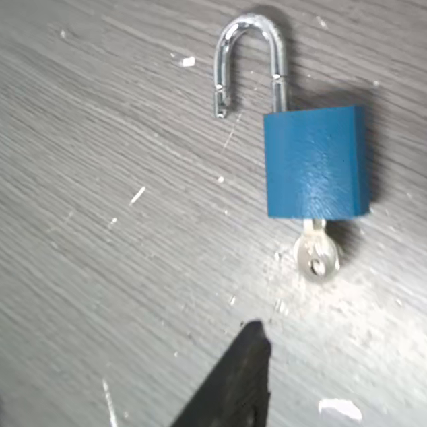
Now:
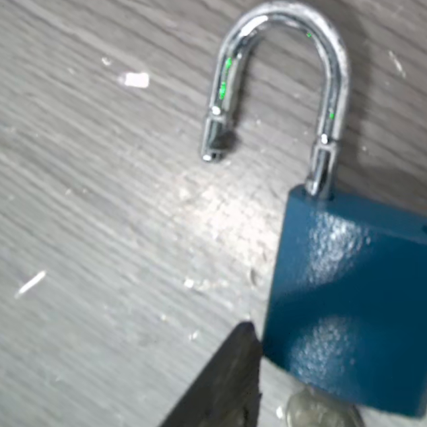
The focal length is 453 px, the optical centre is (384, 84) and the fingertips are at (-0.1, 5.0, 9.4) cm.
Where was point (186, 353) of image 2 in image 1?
[222, 224]
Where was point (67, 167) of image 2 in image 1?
[154, 120]
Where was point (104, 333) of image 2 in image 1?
[177, 219]
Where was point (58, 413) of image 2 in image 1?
[153, 278]
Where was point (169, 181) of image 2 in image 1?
[207, 118]
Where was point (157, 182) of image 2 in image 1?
[201, 119]
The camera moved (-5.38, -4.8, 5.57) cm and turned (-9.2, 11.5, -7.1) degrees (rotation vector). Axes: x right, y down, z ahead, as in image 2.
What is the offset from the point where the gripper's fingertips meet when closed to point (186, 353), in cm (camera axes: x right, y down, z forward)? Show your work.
Same point in image 1: (222, 224)
Lens distortion: small
With the camera's turn undone = (222, 224) rotated by (9.2, -11.5, 7.1) degrees = (105, 129)
Shift in y = 129 - 353 = -224 px
Pixels from centre = 129 - 84 = 45 px
Depth = (focal length · move down - pixels from centre · move ahead) / shift = (453 · (-4.8) - 45 · 5.57) / (-224) = (-2174.4 - 250.65) / (-224) = -2425.05 / (-224) = 10.8 cm
Right of the camera ≈ -4.7 cm
Down from the camera ≈ 6.0 cm
From the fingertips = (right, down, depth) - fingertips = (-4.7, 6.0, 10.8) - (-0.1, 5.0, 9.4) = (-4.6, 1.0, 1.4) cm
Would the fingertips close on that exact spot? maybe
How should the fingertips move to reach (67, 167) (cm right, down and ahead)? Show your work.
Same point in image 1: (154, 120)
Lens distortion: small
With the camera's turn undone = (154, 120) rotated by (9.2, -11.5, 7.1) degrees = (25, 8)
Shift in y = 8 - 167 = -159 px
Pixels from centre = 8 - 84 = -76 px
Depth = (focal length · move down - pixels from centre · move ahead) / shift = (453 · (-4.8) - (-76) · 5.57) / (-159) = (-2174.4 - (-423.32)) / (-159) = -1751.08 / (-159) = 11.0 cm
Right of the camera = (x - centre x) · depth / focal length = (67 - 384) · 11.0 / 453 = -7.7 cm
Down from the camera = (y - centre y) · depth / focal length = (167 - 84) · 11.0 / 453 = 2.0 cm
From the fingertips = (right, down, depth) - fingertips = (-7.7, 2.0, 11.0) - (-0.1, 5.0, 9.4) = (-7.6, -3.0, 1.6) cm
Would the fingertips close on that exact spot? no
